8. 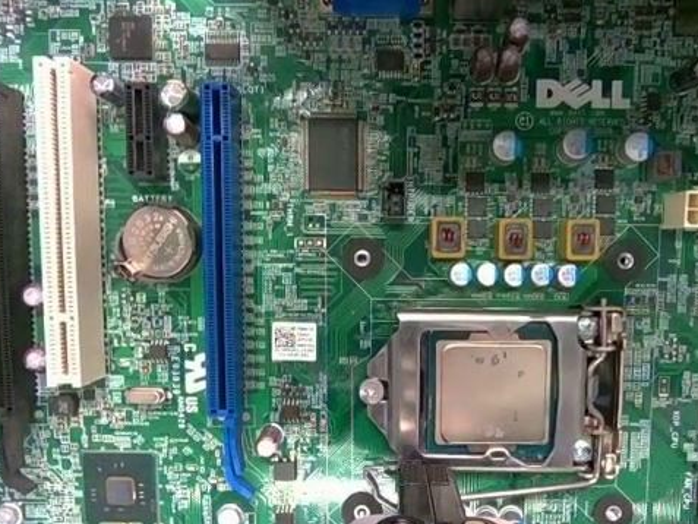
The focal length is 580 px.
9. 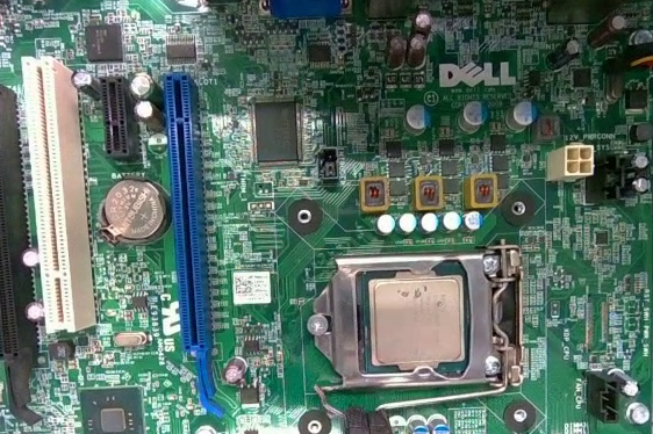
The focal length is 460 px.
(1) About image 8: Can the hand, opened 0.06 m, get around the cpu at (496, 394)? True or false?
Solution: True.
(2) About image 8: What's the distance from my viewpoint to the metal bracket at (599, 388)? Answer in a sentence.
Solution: The camera is 0.167 m from the metal bracket at (599, 388).
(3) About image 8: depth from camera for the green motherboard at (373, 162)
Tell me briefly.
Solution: Somewhere near 0.164 m.
